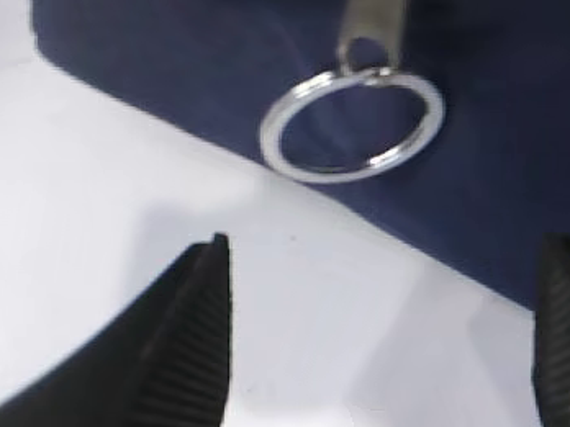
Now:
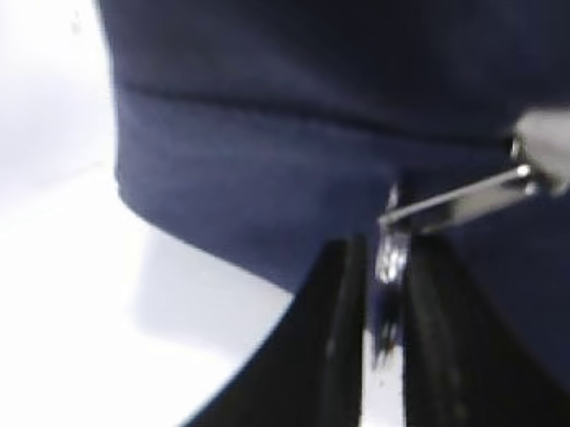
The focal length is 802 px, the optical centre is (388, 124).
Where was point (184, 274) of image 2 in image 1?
[117, 152]
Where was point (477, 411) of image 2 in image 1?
on the gripper
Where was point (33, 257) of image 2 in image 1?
out of view
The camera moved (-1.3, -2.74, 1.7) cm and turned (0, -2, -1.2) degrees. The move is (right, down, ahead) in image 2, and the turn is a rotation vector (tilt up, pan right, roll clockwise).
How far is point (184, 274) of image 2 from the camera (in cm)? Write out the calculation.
In image 1: (117, 152)
Lens distortion: small
Corrected for the turn = (117, 152) rotated by (0, 2, 1.2) degrees = (147, 146)
Shift in y = 146 - 274 = -128 px
Pixels from centre = 146 - 124 = 22 px
Depth = (focal length * move down - pixels from centre * move ahead) / shift = (802 * (-2.74) - 22 * 1.7) / (-128) = (-2197.48 - 37.4) / (-128) = -2234.88 / (-128) = 17.5 cm
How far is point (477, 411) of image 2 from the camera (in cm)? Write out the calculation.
In image 1: it moves with the camera, so can't triangulate
Depth by eye ≈ 7.5 cm
